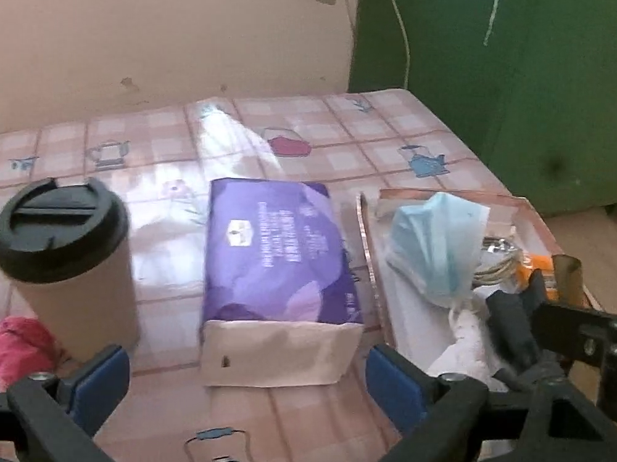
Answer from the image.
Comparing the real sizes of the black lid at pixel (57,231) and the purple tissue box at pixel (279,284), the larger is the purple tissue box.
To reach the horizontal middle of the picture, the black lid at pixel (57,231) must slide right.
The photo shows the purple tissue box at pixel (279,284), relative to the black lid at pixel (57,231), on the right.
